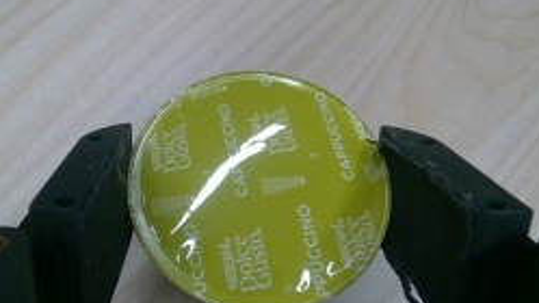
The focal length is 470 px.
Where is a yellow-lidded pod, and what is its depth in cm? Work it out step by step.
Pixel: (260, 182)
Edge pixels: (132, 162), (384, 225)
Size in the image = √((384 - 132)² + (225 - 162)²) = 260 px
True size ≈ 4.7 cm
Depth = focal length · true size / size in the image = 470 · 4.7 / 260 = 8.5 cm
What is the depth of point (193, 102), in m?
0.091
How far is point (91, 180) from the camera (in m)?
0.077
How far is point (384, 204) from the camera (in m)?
0.084
